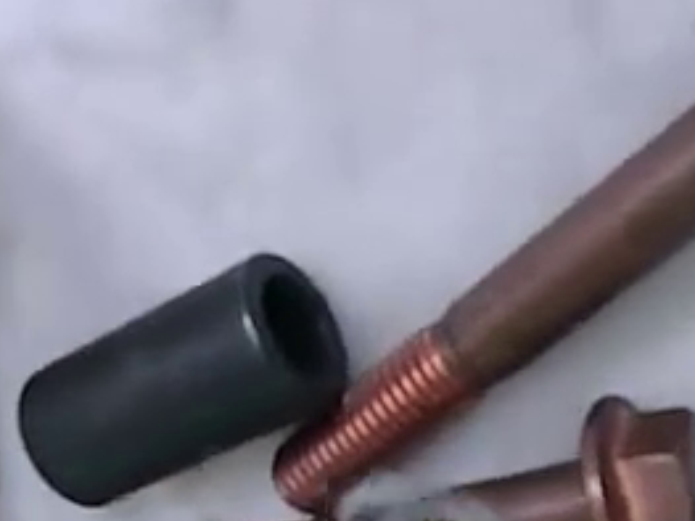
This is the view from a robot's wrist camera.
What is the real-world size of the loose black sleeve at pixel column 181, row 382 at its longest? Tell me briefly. Approximately 4.1 cm.
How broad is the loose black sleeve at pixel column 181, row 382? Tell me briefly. Just about 1.8 cm.
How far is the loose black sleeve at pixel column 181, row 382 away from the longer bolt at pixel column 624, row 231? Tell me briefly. Just about 5.1 cm.
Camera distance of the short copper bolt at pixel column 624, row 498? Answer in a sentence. I'd say 11.8 cm.
